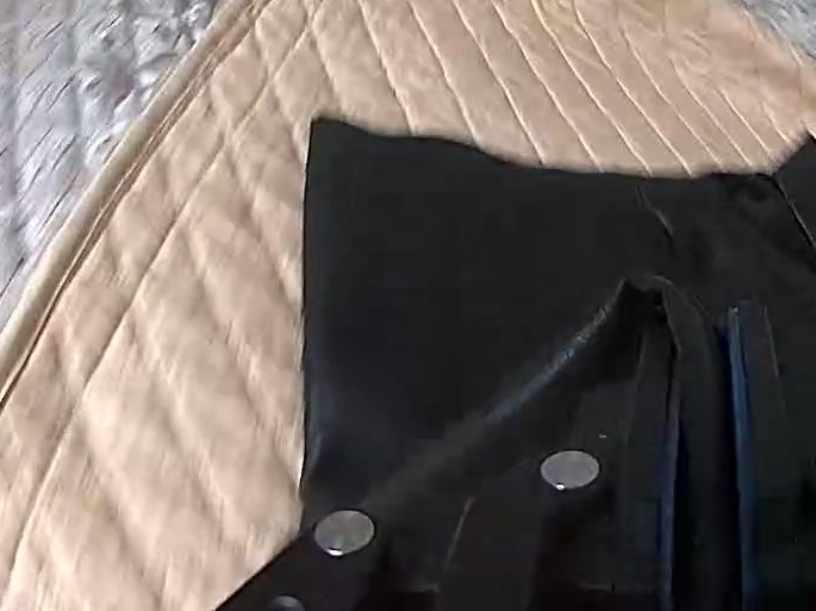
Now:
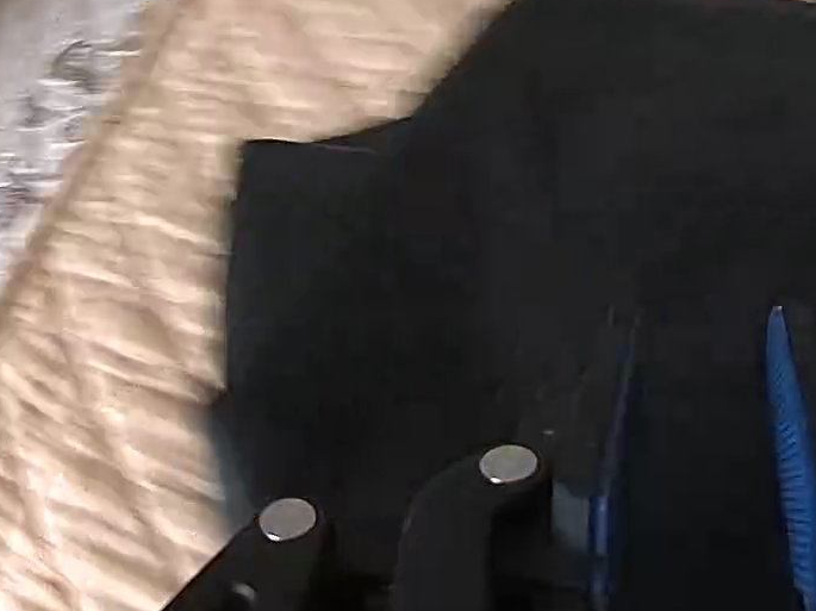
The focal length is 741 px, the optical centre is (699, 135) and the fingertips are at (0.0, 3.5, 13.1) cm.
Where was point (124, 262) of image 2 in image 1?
[221, 165]
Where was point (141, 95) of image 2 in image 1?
[233, 32]
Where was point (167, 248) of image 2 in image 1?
[255, 167]
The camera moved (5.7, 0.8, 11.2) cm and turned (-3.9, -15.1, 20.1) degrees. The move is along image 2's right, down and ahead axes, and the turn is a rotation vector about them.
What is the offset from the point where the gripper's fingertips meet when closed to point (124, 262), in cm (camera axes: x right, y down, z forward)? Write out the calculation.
Match in image 1: (221, 165)
Lens distortion: too large to triangulate
Depth ~ 15.0 cm
Right of the camera ~ -15.2 cm
Down from the camera ~ 3.4 cm
From the fingertips = (right, down, depth) - fingertips = (-15.2, 3.4, 15.0) - (0.0, 3.5, 13.1) = (-15.2, -0.1, 1.9) cm
Between the fingers? no
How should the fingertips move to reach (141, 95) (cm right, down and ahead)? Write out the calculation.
Match in image 1: (233, 32)
Lens distortion: too large to triangulate
Depth ~ 19.0 cm
Right of the camera ~ -18.1 cm
Down from the camera ~ -1.3 cm
From the fingertips = (right, down, depth) - fingertips = (-18.1, -1.3, 19.0) - (0.0, 3.5, 13.1) = (-18.1, -4.8, 5.9) cm
Between the fingers? no
